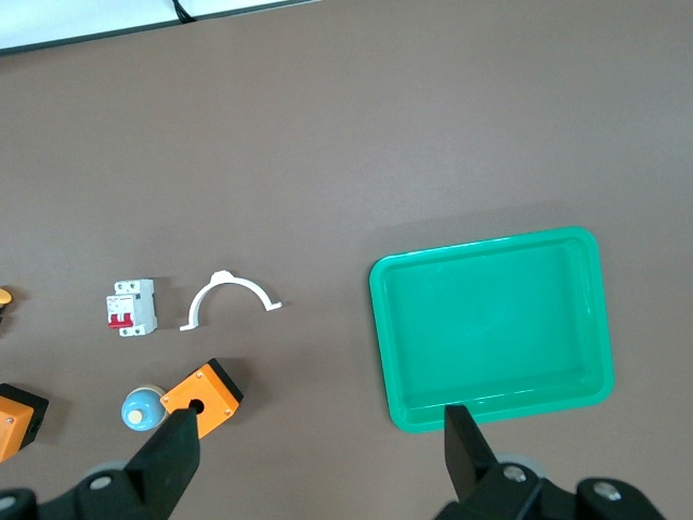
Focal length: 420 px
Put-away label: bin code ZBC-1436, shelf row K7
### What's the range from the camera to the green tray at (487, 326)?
around 630mm

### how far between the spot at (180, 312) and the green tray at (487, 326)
around 462mm

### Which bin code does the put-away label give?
The label gives the bin code ZBC-1436.

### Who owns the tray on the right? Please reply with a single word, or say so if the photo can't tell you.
Unknown

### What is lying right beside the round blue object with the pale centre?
An orange and black block is right next to it.

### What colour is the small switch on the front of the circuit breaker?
Red

